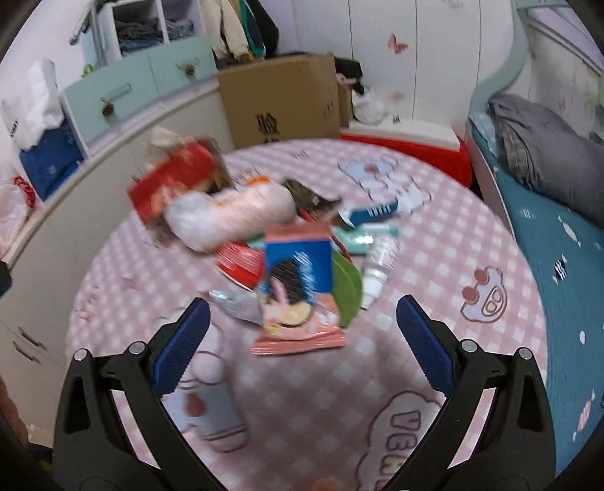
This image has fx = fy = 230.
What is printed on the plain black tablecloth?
The cloth isn't black; it's a pale pinkish check with cartoon prints.
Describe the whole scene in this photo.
A two-jaw gripper with blue pads reaches over a table covered by a checked cloth with cartoon prints. A pile of packets, tubes and other small items sits in the middle of the table. Behind it are cabinets with drawers, a cardboard box and a bed with grey bedding.
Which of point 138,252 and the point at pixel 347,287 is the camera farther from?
point 138,252
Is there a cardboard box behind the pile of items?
Yes, a brown cardboard box stands behind the pile.
